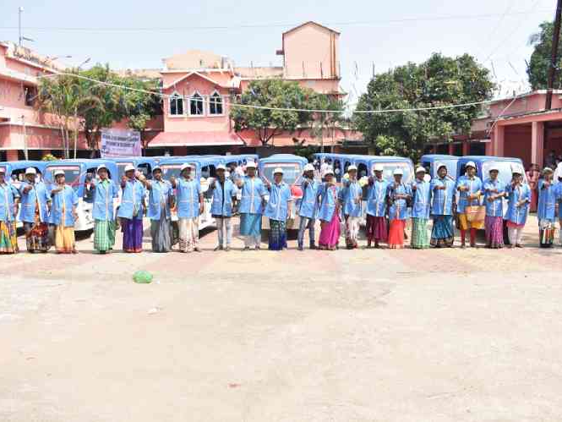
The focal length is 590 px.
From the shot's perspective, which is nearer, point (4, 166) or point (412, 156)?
point (4, 166)

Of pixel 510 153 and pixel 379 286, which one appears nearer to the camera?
pixel 379 286

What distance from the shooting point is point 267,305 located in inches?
294

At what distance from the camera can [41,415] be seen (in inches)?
171

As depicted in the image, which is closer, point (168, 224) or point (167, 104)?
point (168, 224)

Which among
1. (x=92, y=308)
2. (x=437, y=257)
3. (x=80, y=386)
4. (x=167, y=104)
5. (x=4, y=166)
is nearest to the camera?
(x=80, y=386)

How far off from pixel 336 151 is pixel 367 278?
97.2 feet

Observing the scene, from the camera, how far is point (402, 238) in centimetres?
1207

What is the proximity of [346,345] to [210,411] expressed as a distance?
1872mm

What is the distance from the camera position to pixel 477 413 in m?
4.32

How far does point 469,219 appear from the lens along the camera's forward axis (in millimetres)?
11819

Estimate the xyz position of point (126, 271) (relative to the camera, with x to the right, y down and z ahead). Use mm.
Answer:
(-2594, 1007, 9950)

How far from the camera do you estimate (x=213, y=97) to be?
36.4m

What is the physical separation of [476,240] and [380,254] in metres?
3.28

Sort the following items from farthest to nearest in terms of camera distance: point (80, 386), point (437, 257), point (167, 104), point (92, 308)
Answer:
point (167, 104), point (437, 257), point (92, 308), point (80, 386)

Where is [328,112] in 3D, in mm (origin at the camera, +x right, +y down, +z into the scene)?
(2828, -5855, 35284)

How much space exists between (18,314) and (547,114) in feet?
60.6

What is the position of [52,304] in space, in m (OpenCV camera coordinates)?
(-2.95, 1.20, 7.67)

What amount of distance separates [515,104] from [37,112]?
81.1 ft

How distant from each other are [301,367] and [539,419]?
199 centimetres

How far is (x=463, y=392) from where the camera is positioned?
4676mm

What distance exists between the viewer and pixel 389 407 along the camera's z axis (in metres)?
4.45

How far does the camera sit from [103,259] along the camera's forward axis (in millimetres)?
11162
